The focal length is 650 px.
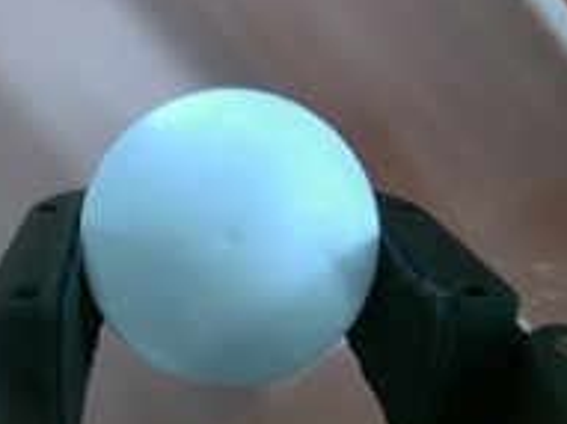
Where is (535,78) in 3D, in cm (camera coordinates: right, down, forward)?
(3.4, -1.9, 9.7)

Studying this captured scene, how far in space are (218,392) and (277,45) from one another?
0.110m

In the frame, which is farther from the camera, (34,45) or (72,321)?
(34,45)

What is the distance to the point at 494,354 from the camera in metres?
0.078

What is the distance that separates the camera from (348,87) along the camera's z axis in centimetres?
20.2

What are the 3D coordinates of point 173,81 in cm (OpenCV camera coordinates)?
(-3.4, -4.0, 19.4)

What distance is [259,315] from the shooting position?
0.083m

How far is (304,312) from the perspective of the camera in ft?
0.277

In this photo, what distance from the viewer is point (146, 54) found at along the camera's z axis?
0.192 metres

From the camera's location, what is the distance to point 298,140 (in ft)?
0.280

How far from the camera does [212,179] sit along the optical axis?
8.2cm

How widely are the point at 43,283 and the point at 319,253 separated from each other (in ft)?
0.114

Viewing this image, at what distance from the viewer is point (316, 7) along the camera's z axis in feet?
0.649

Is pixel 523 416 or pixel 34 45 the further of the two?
pixel 34 45

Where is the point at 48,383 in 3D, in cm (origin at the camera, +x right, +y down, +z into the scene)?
(-2.6, 2.0, 7.0)

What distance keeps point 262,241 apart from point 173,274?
0.012m

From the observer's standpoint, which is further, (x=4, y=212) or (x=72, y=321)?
(x=4, y=212)

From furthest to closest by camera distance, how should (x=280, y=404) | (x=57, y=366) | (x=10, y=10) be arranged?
(x=280, y=404) → (x=10, y=10) → (x=57, y=366)

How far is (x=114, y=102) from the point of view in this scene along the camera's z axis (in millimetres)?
192

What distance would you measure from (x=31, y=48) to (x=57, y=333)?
142 mm

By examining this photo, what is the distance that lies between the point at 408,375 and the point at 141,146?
0.044m

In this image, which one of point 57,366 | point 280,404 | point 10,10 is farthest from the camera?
point 280,404
